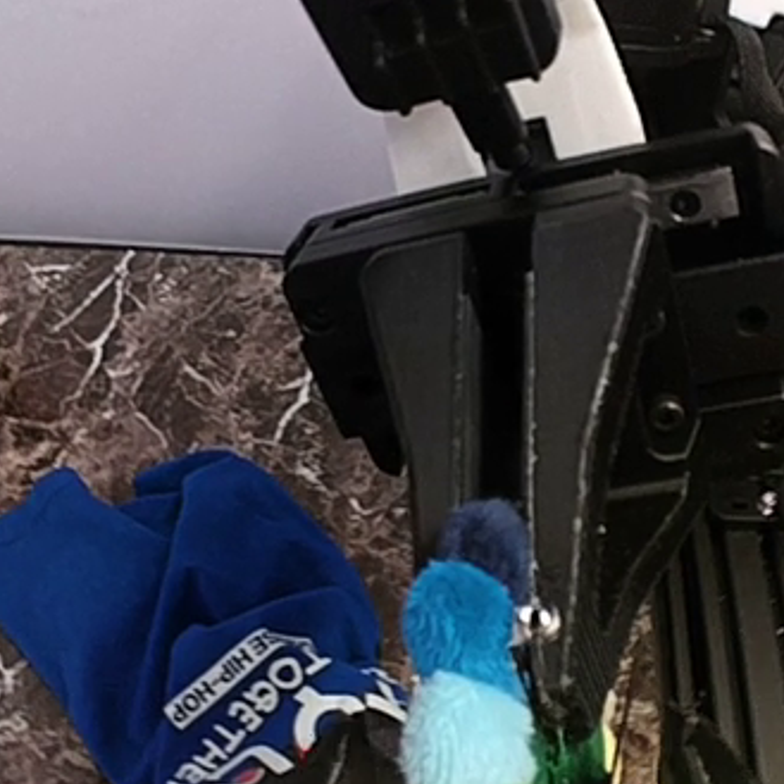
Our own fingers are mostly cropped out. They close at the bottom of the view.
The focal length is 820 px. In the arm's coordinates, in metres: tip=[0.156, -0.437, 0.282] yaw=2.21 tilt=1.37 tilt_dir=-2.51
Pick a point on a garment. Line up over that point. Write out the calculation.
Garment: at (198, 630)
Going straight down, the gripper lands at: (501, 761)
Offset right in the image ≈ -0.122 m
Offset up in the image ≈ 0.142 m
Image right, in the arm's axes = (cos(yaw), sin(yaw)) = (cos(2.21), sin(2.21)) = (-0.597, 0.803)
Image up, in the arm's axes = (-sin(yaw), cos(yaw)) = (-0.803, -0.597)
Move = offset right × image right + offset up × image up = -0.122 × (-0.597, 0.803) + 0.142 × (-0.803, -0.597) = (-0.041, -0.183) m
Target = tip + move = (0.156, -0.437) + (-0.041, -0.183) = (0.115, -0.620) m
Length of the move = √((-0.041)² + (-0.183)²) = 0.188 m
Lined up already (within 0.02 m)? 0.188 ≥ 0.02, so no
